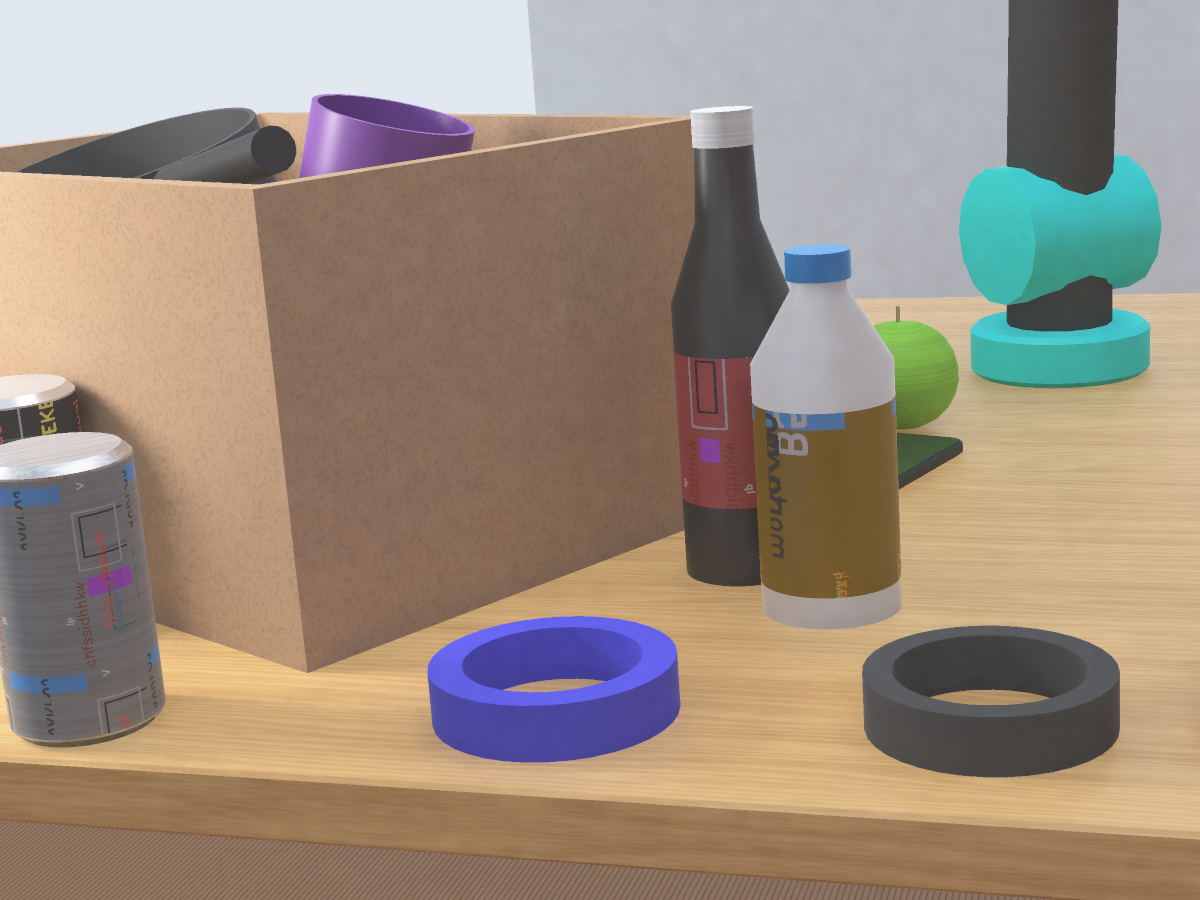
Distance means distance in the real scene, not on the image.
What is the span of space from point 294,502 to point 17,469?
0.128m

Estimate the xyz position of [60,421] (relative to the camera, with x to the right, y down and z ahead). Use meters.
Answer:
(-0.261, -0.014, 0.932)

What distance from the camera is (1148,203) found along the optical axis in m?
1.317

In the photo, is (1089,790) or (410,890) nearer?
(1089,790)

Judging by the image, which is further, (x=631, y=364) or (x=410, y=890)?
(x=410, y=890)

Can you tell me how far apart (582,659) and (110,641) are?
7.90 inches

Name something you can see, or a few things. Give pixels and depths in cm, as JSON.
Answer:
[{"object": "can", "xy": [75, 592], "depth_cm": 79.0}]

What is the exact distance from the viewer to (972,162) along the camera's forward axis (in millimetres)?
5160

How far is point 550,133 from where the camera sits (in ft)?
3.604

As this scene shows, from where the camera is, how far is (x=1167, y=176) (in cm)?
470.0

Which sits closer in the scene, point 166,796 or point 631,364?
point 166,796

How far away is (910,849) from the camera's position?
695 millimetres

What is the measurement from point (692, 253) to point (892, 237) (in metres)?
4.602

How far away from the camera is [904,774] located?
0.726m

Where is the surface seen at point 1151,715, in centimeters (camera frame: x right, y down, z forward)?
(21.9, 10.5, 76.4)

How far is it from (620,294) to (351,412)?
0.182 metres

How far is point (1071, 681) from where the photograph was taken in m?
0.775

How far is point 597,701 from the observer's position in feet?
2.485
